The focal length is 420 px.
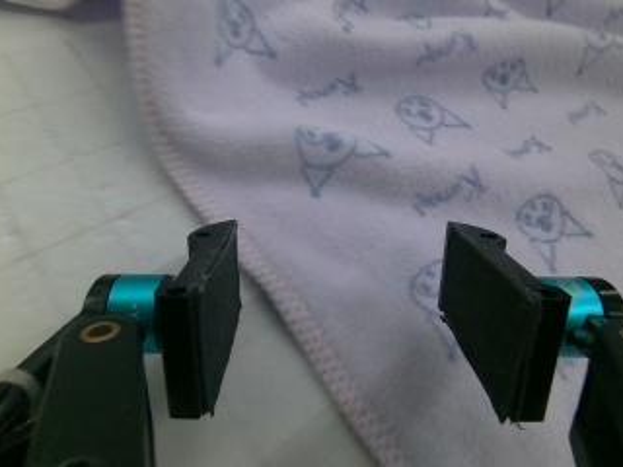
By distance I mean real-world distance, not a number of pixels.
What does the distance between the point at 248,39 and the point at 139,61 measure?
0.036 metres

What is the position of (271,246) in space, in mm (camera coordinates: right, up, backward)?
(-10, -3, -101)

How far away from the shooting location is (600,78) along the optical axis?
0.611 ft

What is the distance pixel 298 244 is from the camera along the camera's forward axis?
0.338 feet

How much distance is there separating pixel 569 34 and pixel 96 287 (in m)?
0.210

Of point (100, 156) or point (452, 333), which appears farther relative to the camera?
point (100, 156)

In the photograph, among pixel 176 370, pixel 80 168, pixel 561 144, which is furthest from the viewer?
pixel 561 144

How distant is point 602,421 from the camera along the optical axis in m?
0.063

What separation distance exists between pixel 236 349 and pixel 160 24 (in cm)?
8.9

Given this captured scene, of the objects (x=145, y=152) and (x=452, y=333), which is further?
(x=145, y=152)

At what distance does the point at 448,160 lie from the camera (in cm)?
13.4

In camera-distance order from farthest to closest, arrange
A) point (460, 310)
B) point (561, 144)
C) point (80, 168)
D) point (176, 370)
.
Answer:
1. point (561, 144)
2. point (80, 168)
3. point (460, 310)
4. point (176, 370)

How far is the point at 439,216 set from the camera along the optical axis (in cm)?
12.1

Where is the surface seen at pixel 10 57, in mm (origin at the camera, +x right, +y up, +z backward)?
(-97, 57, -132)

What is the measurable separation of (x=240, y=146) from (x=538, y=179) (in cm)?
9.9

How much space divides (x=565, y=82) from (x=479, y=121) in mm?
55

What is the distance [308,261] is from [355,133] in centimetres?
4.9

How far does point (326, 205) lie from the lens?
112mm

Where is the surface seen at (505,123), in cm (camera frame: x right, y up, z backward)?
(7.4, 4.2, -16.2)

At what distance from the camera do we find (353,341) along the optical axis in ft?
0.306

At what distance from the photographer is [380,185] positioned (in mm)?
120

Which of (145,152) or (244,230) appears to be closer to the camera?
(244,230)

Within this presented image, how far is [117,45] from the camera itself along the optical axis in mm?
147
